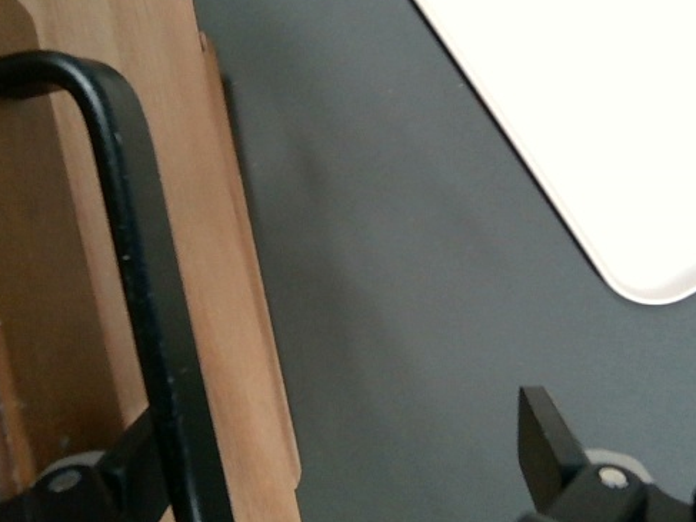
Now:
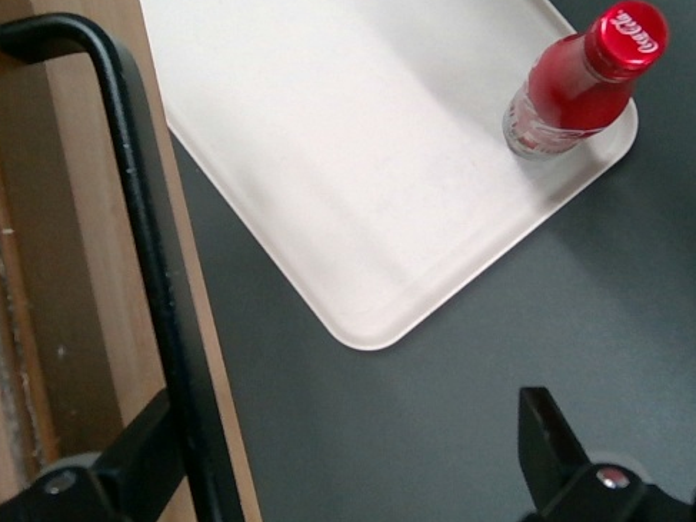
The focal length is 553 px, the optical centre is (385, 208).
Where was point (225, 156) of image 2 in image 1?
[496, 73]
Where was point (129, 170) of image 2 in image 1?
moved
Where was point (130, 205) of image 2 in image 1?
moved
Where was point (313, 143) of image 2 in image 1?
[604, 64]
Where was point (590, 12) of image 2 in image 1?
out of view
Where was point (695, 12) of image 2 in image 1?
out of view
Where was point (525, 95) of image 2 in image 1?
out of view
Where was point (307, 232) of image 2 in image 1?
[586, 167]
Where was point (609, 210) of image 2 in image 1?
out of view
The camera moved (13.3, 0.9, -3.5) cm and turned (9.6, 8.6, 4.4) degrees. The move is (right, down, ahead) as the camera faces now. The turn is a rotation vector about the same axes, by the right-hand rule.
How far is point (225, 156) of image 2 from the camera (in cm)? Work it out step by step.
Same point in image 1: (496, 73)
Lens distortion: small
Without the rotation = (496, 73) rotated by (-9.6, -8.6, -4.4) degrees = (403, 165)
Disparity in x = 403 - 225 = 178 px
Pixels from centre = 403 - 385 = 18 px
Depth = (focal length · move right - pixels from centre · move ahead) / disparity = (553 · 13.3 - 18 · (-3.5)) / 178 = (7354.9 - (-63)) / 178 = 7417.9 / 178 = 41.7 cm
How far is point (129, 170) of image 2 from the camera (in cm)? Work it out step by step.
Same point in image 1: it moved, so can't triangulate
Depth ≈ 12.4 cm
